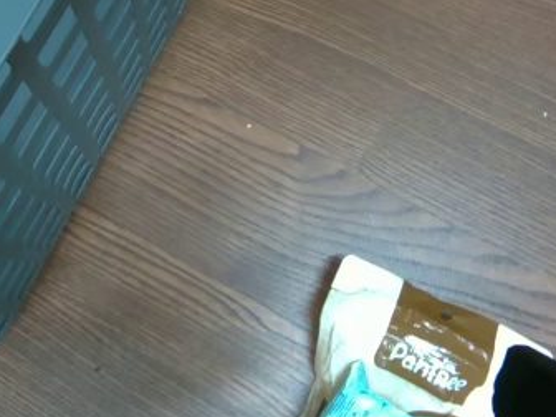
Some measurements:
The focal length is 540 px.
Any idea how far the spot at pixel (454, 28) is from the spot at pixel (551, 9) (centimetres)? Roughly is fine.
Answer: 9 cm
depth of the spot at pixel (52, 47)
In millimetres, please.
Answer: 200 mm
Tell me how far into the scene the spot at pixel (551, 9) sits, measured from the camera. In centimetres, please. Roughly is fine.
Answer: 46 cm
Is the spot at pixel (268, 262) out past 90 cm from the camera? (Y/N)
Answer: N
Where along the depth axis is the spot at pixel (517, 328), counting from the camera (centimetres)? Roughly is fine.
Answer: 42 cm
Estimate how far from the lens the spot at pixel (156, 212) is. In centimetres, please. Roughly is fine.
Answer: 41 cm
